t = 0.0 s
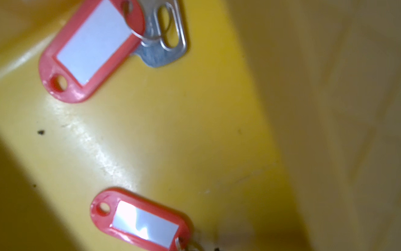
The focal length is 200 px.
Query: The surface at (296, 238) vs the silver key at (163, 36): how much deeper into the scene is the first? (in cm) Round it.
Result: 2 cm
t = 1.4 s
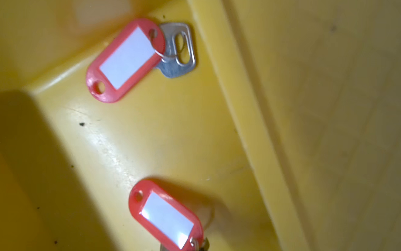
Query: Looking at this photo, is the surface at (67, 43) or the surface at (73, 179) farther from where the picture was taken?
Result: The surface at (73, 179)
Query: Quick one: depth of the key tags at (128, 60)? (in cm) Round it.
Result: 11 cm
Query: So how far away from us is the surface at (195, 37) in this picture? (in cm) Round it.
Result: 11 cm
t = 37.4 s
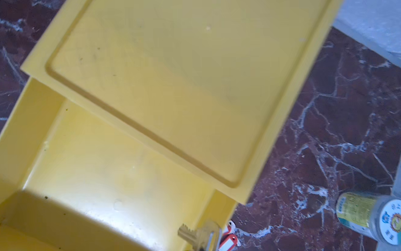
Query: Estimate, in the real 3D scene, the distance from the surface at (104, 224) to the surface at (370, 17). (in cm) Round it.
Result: 63 cm
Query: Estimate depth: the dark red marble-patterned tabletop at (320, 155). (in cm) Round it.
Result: 45 cm
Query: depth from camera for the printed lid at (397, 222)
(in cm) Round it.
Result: 37 cm
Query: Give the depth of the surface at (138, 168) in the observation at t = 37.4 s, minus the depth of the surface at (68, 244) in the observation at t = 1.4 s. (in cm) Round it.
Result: 9 cm
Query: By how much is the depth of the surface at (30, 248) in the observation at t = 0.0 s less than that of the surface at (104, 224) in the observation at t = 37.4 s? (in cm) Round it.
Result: 11 cm
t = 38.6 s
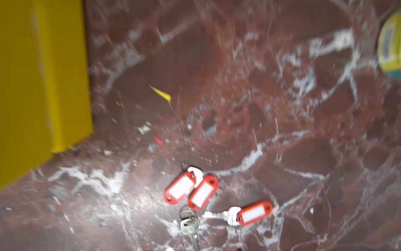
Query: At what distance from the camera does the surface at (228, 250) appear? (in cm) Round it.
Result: 28 cm
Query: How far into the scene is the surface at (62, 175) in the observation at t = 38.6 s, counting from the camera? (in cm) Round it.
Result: 23 cm
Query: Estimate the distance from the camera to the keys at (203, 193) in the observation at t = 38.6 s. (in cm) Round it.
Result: 25 cm
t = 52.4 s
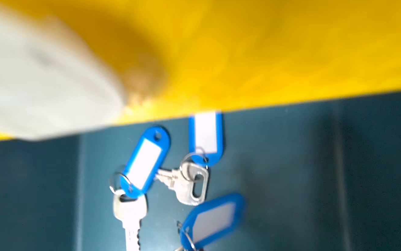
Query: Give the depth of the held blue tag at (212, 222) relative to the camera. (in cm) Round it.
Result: 11 cm
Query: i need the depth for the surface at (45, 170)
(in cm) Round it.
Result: 13 cm
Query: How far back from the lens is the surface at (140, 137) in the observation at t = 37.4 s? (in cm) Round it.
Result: 15 cm
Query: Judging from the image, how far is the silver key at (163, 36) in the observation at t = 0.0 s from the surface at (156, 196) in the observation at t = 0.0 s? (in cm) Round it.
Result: 7 cm
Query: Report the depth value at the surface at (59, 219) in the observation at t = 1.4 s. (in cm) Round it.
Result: 12 cm
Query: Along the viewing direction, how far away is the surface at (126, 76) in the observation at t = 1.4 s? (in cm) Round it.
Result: 11 cm
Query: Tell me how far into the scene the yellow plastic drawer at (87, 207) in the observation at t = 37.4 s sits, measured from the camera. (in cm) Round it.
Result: 20 cm
